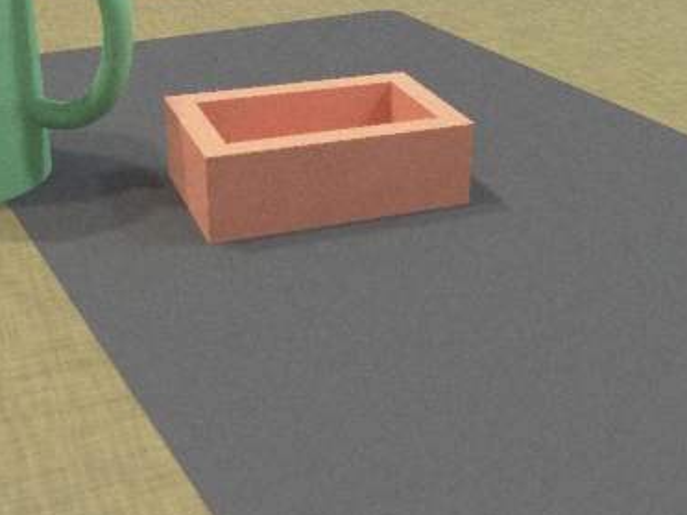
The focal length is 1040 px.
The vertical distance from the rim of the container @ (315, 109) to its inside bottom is 21 mm.
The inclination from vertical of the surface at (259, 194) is 0 degrees.
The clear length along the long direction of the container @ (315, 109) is 75 mm.
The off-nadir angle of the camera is 62 degrees.
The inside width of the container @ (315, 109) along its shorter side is 41 mm.
